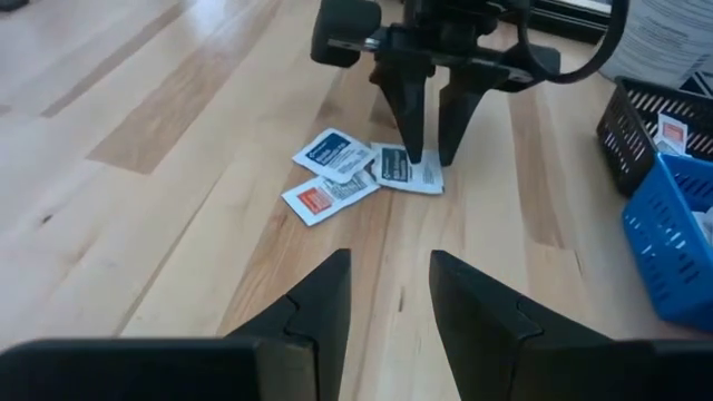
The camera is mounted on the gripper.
Input: What's the camera's distance to the point at (80, 241) (centimetres)?
Output: 20.7 cm
Input: Estimate how far from the lens the point at (549, 238) is. Use centimetres.
Output: 26.3 cm
Input: what depth is the point at (458, 183) at
Use centimetres.
Output: 28.4 cm
Input: distance from camera to the point at (319, 214) (centimetres)?
Output: 24.4 cm
Input: Next: the point at (635, 96) or the point at (78, 313), which is closer to the camera?
Output: the point at (78, 313)
Input: How far into the scene is the point at (575, 57), counting from the camera (centimetres)?
Output: 46.0 cm
Input: how far is the point at (458, 183) from the point at (635, 96) in real life
Use centimetres.
Output: 20.1 cm
